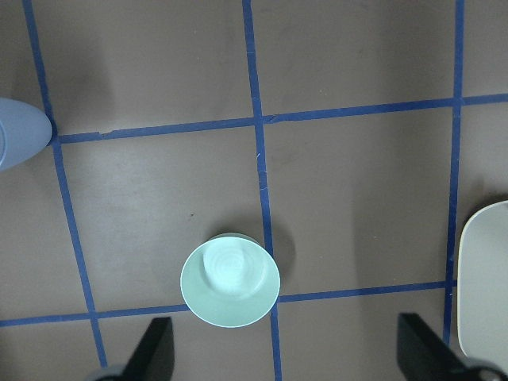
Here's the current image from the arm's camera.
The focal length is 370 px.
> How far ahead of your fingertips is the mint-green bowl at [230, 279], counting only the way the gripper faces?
Still 31.8cm.
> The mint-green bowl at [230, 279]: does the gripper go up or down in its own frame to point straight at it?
It's down.
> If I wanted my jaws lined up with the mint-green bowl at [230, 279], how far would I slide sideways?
Roughly 4.6cm to the left.
